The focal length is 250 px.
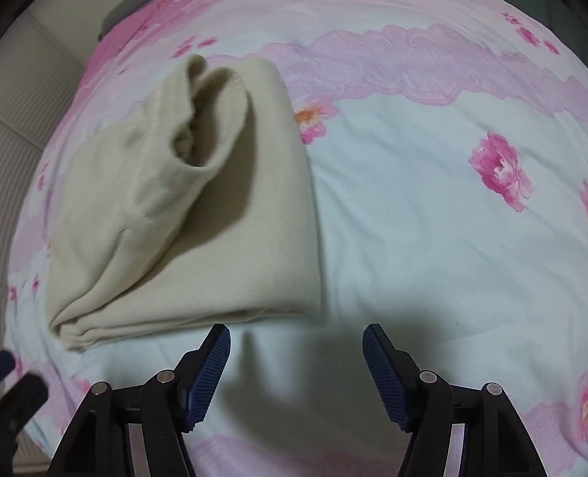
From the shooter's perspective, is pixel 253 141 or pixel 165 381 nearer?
pixel 165 381

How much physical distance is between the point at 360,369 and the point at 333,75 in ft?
0.80

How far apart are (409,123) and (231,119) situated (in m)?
0.13

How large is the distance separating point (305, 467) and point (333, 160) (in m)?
0.21

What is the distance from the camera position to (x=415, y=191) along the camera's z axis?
0.15m

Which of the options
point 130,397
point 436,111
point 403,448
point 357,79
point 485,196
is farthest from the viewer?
point 357,79

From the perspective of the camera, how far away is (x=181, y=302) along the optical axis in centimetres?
12.0

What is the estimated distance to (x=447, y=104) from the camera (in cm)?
15.7

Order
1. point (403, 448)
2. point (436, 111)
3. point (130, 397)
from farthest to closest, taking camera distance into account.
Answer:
1. point (436, 111)
2. point (403, 448)
3. point (130, 397)

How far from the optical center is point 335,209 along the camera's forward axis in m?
0.16

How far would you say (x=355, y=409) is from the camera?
111mm

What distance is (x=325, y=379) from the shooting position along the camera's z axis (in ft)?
0.40

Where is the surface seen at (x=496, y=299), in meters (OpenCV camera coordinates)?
(0.122, 0.034, 0.108)

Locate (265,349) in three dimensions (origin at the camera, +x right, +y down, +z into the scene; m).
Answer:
(-0.017, 0.065, 0.135)

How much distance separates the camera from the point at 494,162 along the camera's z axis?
132 mm

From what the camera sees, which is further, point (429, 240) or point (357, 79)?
point (357, 79)

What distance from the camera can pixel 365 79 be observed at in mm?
190

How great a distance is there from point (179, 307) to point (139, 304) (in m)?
0.04

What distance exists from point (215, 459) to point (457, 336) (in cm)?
18.2

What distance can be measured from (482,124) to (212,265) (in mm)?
225

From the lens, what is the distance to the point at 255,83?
19.9 cm

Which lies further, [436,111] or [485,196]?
[436,111]

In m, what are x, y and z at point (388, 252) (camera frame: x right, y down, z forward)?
(0.056, 0.008, 0.139)
